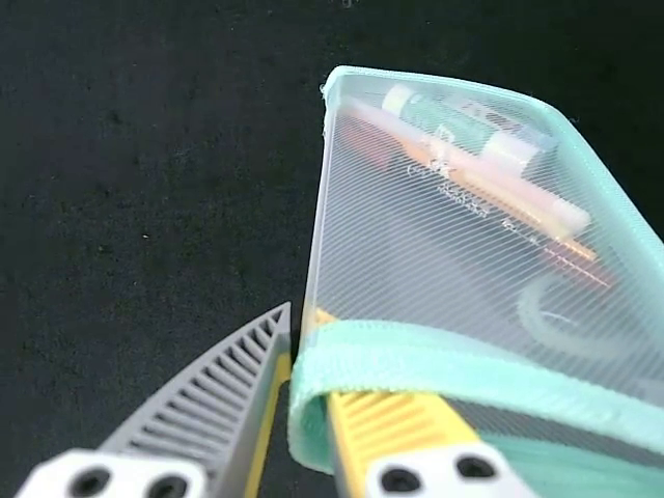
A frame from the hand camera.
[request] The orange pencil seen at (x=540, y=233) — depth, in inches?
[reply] 7.7 in
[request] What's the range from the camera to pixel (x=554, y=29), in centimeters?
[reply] 26.3 cm
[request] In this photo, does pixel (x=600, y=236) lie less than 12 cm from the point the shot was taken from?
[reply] no
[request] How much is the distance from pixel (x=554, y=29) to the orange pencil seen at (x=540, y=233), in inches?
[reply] 5.5 in
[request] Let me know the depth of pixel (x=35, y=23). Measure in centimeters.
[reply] 27.2 cm
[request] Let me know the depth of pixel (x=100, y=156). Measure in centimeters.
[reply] 26.9 cm
